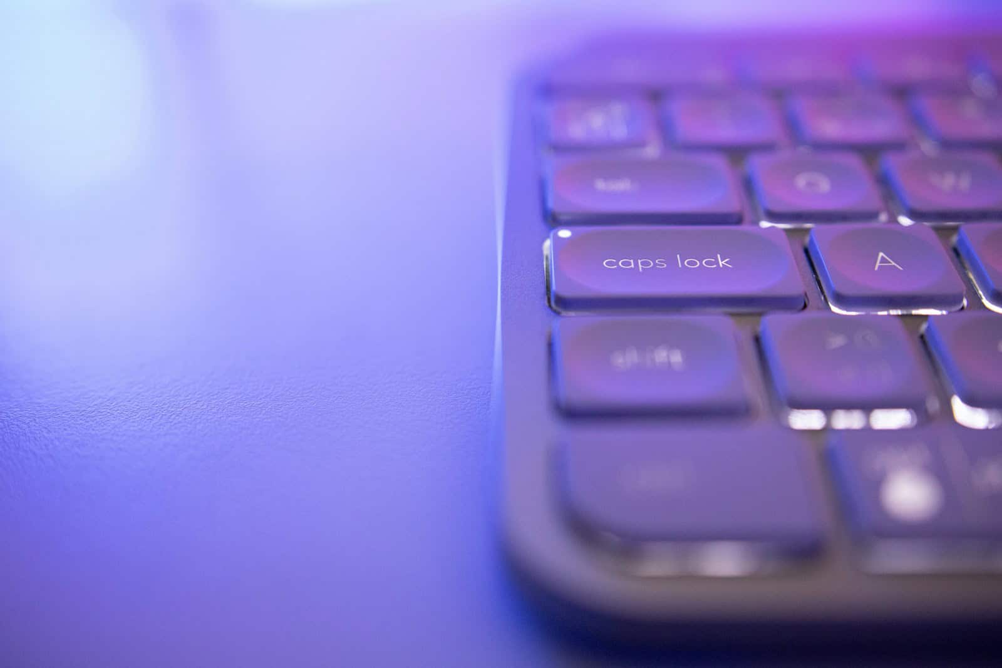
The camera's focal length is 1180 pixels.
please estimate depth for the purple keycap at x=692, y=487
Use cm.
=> 12
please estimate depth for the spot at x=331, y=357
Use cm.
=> 15
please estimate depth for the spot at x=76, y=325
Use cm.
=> 15
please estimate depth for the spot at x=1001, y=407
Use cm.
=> 13
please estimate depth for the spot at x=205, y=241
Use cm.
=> 17
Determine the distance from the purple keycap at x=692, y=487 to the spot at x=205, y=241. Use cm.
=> 8
